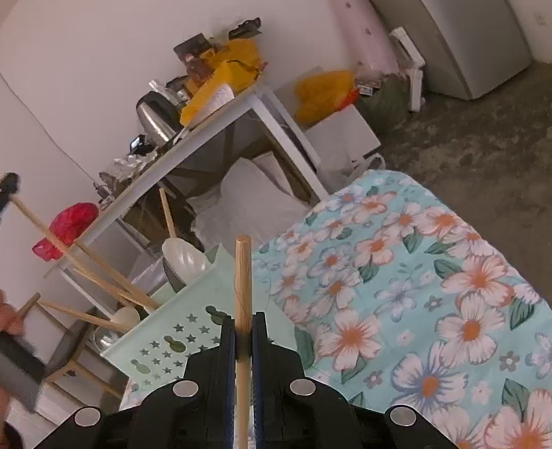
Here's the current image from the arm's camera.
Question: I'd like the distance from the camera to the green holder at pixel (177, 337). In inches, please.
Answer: 11.1

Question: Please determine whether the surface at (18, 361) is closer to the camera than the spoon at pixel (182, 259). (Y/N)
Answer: Y

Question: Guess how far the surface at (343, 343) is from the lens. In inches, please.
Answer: 11.4

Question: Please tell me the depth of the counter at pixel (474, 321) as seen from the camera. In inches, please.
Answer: 8.8

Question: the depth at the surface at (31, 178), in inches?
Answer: 70.9

